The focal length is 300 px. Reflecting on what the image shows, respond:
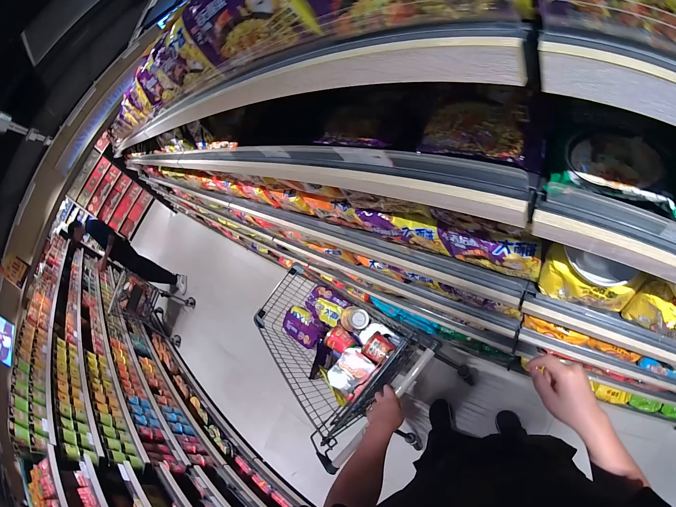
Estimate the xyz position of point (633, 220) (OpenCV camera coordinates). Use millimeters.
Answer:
(314, -41, 202)

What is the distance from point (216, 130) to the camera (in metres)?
0.737

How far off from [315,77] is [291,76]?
0.118ft

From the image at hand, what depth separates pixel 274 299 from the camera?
4.441 feet

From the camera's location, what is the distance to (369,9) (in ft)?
0.635

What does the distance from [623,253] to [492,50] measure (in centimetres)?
25.1

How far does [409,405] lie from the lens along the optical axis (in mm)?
1446

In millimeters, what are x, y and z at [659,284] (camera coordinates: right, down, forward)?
(492, 46, 256)

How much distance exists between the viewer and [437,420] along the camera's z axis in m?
1.308

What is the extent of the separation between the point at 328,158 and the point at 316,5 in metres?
0.273

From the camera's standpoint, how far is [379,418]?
606 mm

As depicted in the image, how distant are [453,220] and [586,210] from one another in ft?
0.822

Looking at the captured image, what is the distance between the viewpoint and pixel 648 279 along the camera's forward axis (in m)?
0.270

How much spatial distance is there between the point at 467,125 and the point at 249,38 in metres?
0.297

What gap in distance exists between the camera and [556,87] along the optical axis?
0.137 metres

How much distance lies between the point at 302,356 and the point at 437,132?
47.71 inches

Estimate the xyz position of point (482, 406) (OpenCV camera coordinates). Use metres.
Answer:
(0.702, 0.779, 1.236)

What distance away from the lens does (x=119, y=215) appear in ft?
12.885
